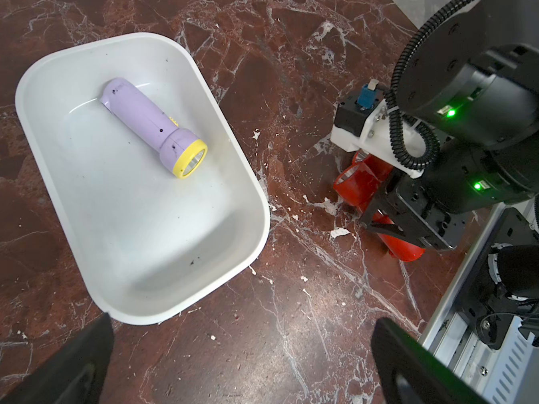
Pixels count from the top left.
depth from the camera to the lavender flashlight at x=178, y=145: 10.7 in
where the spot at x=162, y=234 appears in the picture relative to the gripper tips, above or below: above
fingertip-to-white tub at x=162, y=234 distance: 8.3 in
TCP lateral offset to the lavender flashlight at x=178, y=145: 2.5 in to the left
